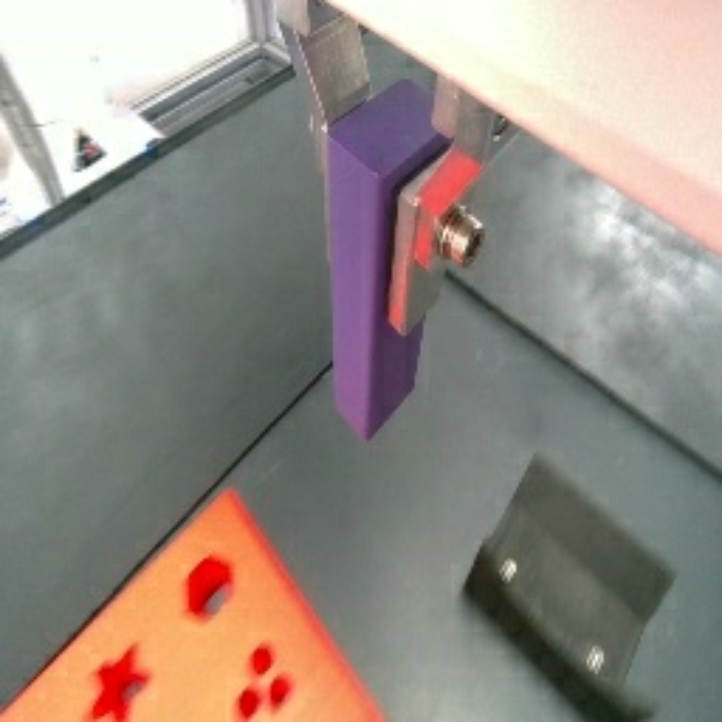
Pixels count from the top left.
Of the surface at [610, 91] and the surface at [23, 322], the surface at [23, 322] is lower.
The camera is 14.8 in above the table.
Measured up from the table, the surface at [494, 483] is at 0.0 in.
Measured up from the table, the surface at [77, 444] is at 3.0 in.
